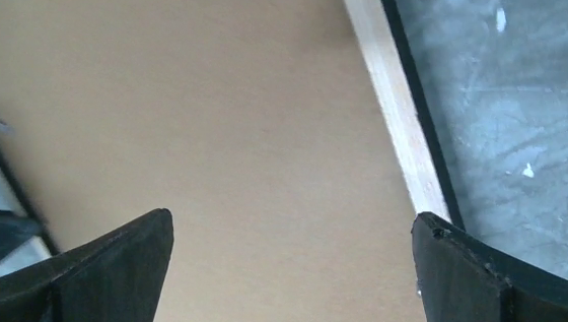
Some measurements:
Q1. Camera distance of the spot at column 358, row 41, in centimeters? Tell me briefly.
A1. 20.2 cm, roughly.

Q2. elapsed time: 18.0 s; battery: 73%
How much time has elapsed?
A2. 18.0 seconds

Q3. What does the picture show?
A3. A close view of a plain tan surface with a pale strip and a mottled grey area beside it, and dark gripper fingers at the lower corners.

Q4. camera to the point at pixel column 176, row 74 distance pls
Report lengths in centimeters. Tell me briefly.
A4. Looks like 25.9 cm.

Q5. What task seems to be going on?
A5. It's unclear, as the gripper is over a bare tan surface and isn't visibly holding anything.

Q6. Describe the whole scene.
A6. A flat tan surface fills most of the view, bordered on the right by a whitish strip, a black line and a scuffed grey-blue area. Two dark gripper fingers reach in from the lower corners. Part of a blurry dark object shows at the left edge.

